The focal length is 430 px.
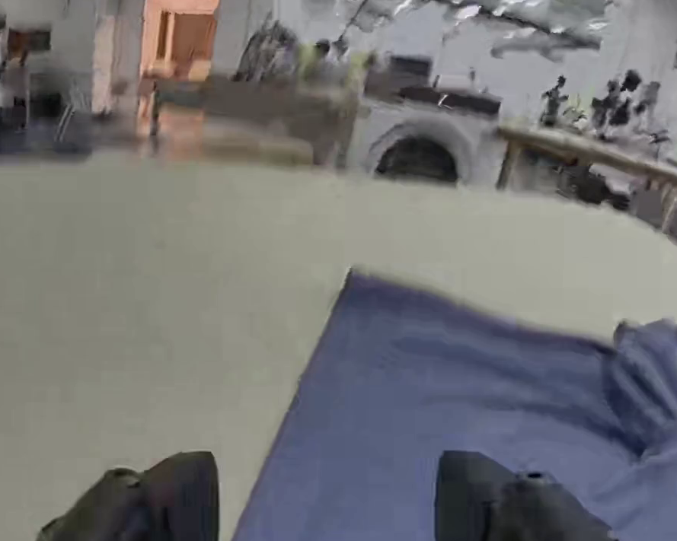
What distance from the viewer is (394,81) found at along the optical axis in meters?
1.555

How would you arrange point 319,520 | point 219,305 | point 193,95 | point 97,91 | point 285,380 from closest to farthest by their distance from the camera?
point 319,520 < point 285,380 < point 219,305 < point 193,95 < point 97,91

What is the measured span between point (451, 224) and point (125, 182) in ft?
2.289

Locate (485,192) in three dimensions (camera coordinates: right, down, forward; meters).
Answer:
(0.438, -0.232, 1.231)

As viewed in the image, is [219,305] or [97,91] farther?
[97,91]

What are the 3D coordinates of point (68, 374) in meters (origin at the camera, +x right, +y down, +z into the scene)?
(-0.244, 0.096, 0.337)

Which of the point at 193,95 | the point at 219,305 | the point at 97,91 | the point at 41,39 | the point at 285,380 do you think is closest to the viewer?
the point at 285,380

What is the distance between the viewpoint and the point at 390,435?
1.130 feet

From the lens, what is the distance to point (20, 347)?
34.9cm

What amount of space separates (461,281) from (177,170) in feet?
2.326

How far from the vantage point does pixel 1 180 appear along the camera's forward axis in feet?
2.418

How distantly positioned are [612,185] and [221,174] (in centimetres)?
438.4

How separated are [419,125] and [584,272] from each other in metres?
1.055

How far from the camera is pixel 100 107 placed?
17.286 ft

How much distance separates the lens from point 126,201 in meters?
0.738

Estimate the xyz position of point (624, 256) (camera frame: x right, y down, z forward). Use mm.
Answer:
(681, -32, 891)

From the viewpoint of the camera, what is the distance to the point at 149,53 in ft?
18.636

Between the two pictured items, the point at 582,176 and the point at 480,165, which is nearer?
the point at 480,165

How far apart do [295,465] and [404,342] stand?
0.662 ft

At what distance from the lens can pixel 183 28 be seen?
18.283 feet

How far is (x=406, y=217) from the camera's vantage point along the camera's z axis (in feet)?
2.931

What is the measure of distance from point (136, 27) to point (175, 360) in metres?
6.794

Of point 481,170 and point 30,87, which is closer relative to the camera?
point 481,170
